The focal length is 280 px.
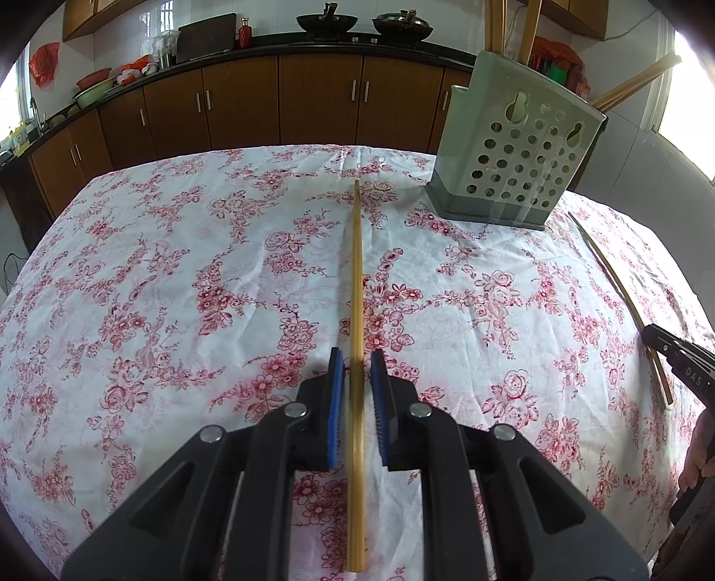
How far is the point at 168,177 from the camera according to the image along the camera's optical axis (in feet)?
0.784

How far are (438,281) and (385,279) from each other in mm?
35

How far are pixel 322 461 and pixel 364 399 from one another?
58mm

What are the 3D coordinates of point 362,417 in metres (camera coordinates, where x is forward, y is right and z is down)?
(0.113, 0.003, 0.056)

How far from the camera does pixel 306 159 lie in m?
0.266

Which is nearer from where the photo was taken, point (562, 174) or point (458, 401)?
point (458, 401)

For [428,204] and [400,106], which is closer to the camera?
[428,204]

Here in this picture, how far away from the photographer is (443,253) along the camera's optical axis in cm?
18.9

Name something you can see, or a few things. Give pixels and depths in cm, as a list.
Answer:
- pale green perforated utensil holder (514, 156): 17.0 cm
- bamboo chopstick (356, 313): 14.7 cm

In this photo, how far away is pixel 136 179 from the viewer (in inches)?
9.45

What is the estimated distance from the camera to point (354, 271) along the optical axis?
0.549 ft

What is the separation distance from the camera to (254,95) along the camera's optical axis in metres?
0.978

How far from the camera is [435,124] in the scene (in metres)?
1.149

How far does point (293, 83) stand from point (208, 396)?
1.324 metres

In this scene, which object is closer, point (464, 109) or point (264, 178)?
point (464, 109)

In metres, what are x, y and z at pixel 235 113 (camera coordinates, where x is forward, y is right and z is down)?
(1.031, -0.582, -0.864)

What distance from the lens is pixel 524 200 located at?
20.5 cm

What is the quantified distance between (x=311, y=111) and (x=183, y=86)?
26.95 inches
